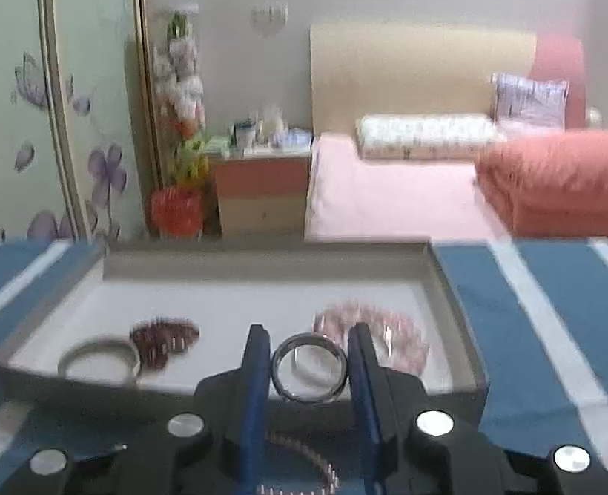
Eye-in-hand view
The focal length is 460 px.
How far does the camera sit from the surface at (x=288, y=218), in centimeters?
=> 217.0cm
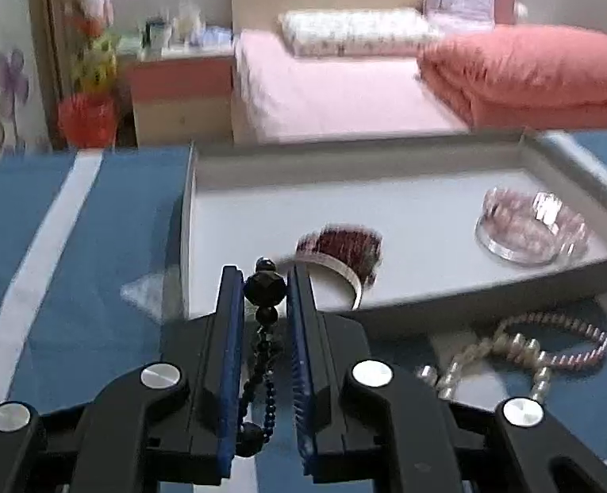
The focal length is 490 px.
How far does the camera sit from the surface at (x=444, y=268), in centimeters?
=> 33.0cm
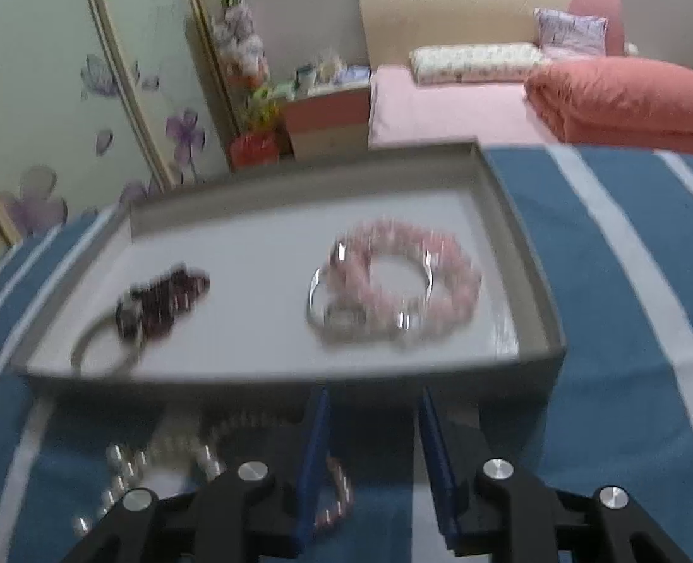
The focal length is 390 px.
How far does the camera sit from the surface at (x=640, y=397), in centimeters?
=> 13.3cm
